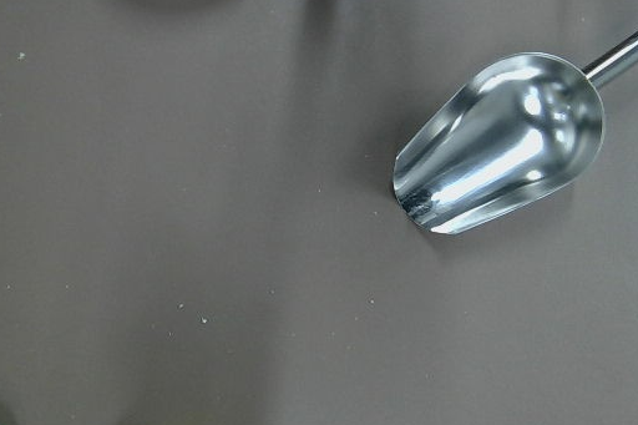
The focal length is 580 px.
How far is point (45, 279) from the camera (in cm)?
40.9
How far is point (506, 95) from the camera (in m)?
0.41
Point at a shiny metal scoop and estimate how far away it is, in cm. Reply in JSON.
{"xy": [505, 150], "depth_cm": 40.2}
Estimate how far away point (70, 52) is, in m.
0.44
